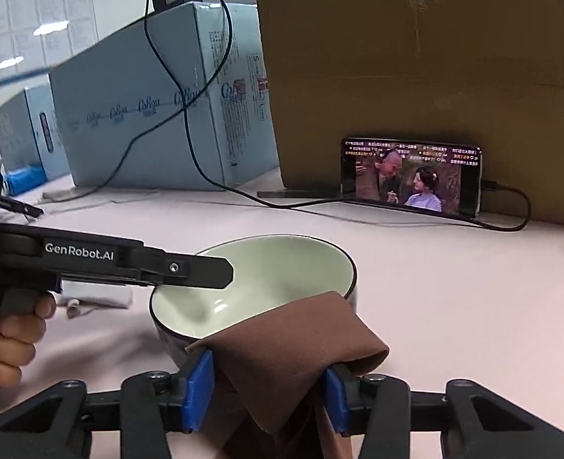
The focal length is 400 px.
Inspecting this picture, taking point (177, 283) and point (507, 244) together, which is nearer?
point (177, 283)

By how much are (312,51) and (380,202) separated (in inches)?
7.55

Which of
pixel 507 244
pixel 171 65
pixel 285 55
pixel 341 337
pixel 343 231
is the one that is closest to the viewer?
pixel 341 337

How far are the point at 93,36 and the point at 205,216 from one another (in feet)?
9.16

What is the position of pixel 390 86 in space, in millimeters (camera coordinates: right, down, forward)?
(116, -155, 398)

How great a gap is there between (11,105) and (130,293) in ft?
3.31

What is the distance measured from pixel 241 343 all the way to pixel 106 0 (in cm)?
326.8

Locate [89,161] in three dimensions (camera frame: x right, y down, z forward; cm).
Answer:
(-38.8, -14.5, 73.4)

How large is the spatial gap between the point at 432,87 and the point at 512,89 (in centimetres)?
8.5

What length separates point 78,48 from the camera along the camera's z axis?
240.8 centimetres

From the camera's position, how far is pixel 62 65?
66.6 cm

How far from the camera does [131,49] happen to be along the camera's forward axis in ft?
1.81

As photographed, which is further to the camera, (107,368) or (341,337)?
(107,368)

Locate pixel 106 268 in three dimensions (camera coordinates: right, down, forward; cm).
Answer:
(-8.5, 1.8, 18.0)

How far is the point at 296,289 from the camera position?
0.26 metres

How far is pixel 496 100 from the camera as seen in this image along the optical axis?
0.34 meters

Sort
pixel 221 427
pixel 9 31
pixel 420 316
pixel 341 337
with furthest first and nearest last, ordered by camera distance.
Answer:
pixel 9 31, pixel 420 316, pixel 221 427, pixel 341 337

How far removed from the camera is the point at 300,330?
125 millimetres

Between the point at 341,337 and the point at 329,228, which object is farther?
the point at 329,228

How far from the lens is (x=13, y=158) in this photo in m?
1.06

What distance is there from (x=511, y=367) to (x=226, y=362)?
0.544 ft

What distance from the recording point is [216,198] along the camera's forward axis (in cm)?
54.5

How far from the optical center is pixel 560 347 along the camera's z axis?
19.3 cm
